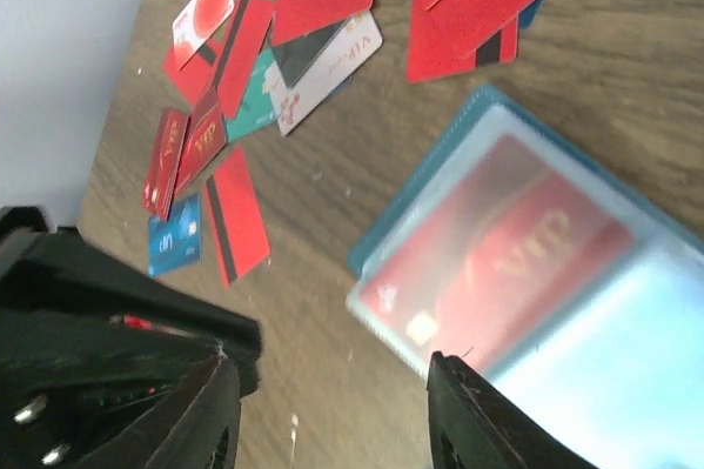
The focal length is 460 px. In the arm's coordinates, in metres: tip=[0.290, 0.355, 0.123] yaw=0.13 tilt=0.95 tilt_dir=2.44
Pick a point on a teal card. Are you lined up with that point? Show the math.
Teal card: pixel (255, 114)
Where the gripper would land if lowered vertically: (518, 355)
Error right in the picture ≈ -0.167 m
Error up in the picture ≈ 0.146 m
Picture right, in the arm's axes = (cos(yaw), sin(yaw)) = (cos(0.13), sin(0.13)) = (0.992, 0.130)
Picture up, in the arm's axes = (-sin(yaw), cos(yaw)) = (-0.130, 0.992)
Move = error right × picture right + error up × picture up = -0.167 × (0.992, 0.130) + 0.146 × (-0.130, 0.992) = (-0.185, 0.123) m
New position = tip + move = (0.290, 0.355) + (-0.185, 0.123) = (0.105, 0.478) m
Distance to move = √((-0.185)² + 0.123²) = 0.222 m
Lined up (within 0.02 m)? 0.222 ≥ 0.02, so no
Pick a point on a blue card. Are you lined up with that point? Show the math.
Blue card: pixel (175, 247)
Where the gripper would land if lowered vertically: (518, 355)
Error right in the picture ≈ -0.272 m
Error up in the picture ≈ 0.066 m
Picture right, in the arm's axes = (cos(yaw), sin(yaw)) = (cos(0.13), sin(0.13)) = (0.992, 0.130)
Picture up, in the arm's axes = (-sin(yaw), cos(yaw)) = (-0.130, 0.992)
Move = error right × picture right + error up × picture up = -0.272 × (0.992, 0.130) + 0.066 × (-0.130, 0.992) = (-0.278, 0.030) m
New position = tip + move = (0.290, 0.355) + (-0.278, 0.030) = (0.012, 0.385) m
Distance to move = √((-0.278)² + 0.030²) = 0.280 m
Lined up (within 0.02 m)? 0.280 ≥ 0.02, so no
